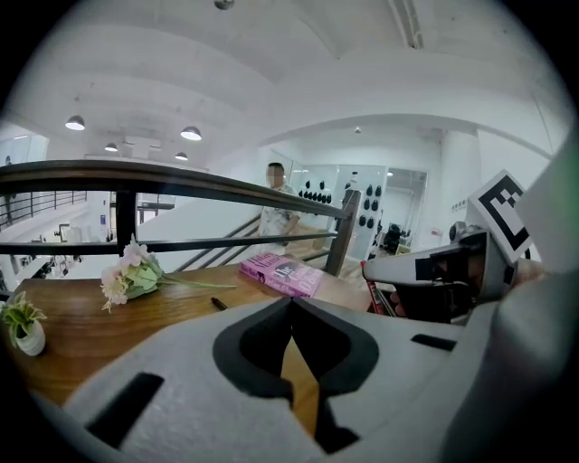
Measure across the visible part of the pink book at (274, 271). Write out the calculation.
Real size ≈ 24.3 cm
Edge pixels: (242, 261), (317, 286)
Size in the image = √((317 - 242)² + (286 - 261)²) = 79 px
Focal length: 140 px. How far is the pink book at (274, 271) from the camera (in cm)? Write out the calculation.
Depth = focal length × real size / size in the image = 140 × 24.3 / 79 = 43.1 cm
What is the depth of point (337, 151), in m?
3.38
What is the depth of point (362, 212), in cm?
306.1
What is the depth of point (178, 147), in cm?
359.0
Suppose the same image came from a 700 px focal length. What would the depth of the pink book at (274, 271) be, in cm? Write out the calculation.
Depth = focal length × real size / size in the image = 700 × 24.3 / 79 = 215.3 cm
